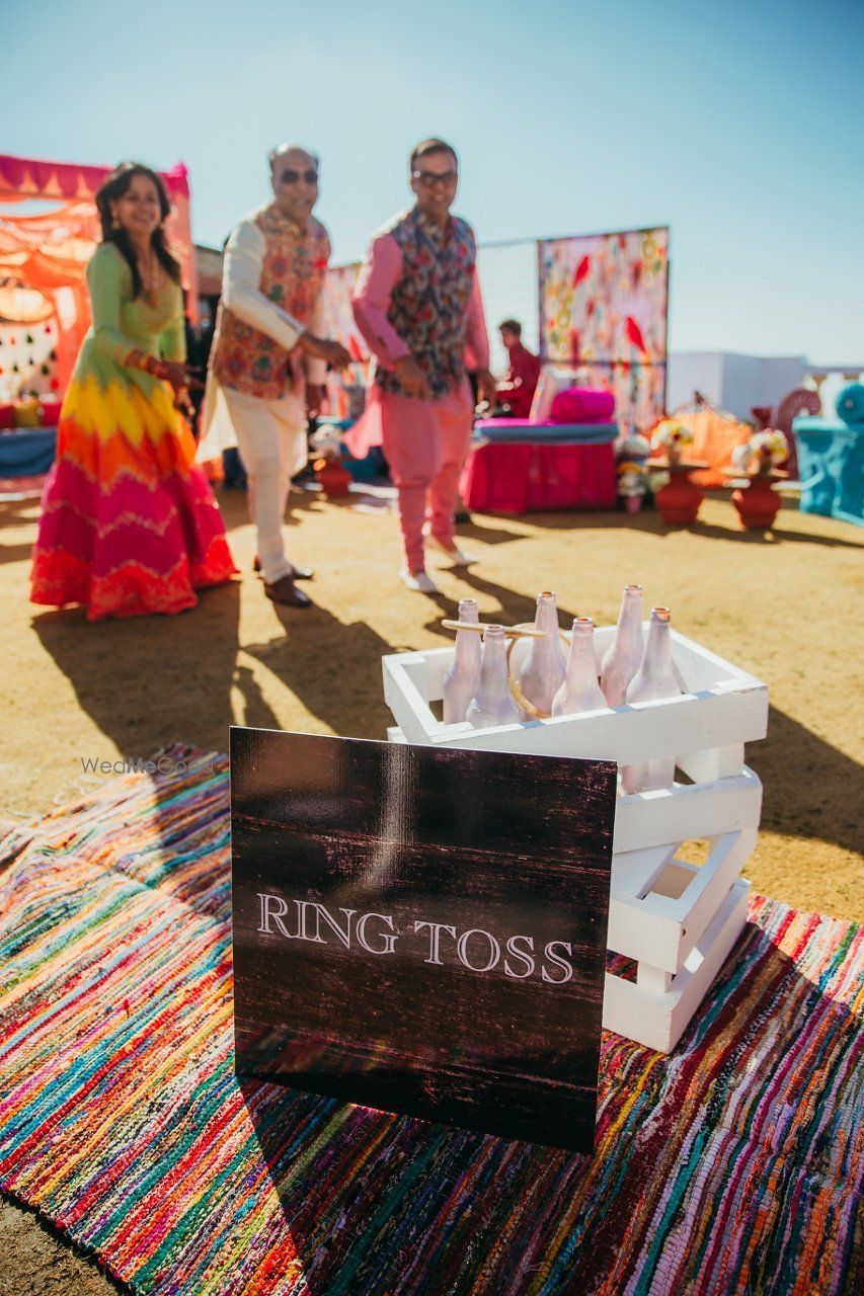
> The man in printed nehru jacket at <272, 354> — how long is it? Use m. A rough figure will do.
1.5 m
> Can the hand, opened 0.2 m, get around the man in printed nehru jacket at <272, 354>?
No
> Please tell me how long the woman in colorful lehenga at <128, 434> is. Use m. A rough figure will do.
1.5 m
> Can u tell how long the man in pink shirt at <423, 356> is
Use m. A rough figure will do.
1.6 m
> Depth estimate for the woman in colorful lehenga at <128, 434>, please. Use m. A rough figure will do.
3.6 m
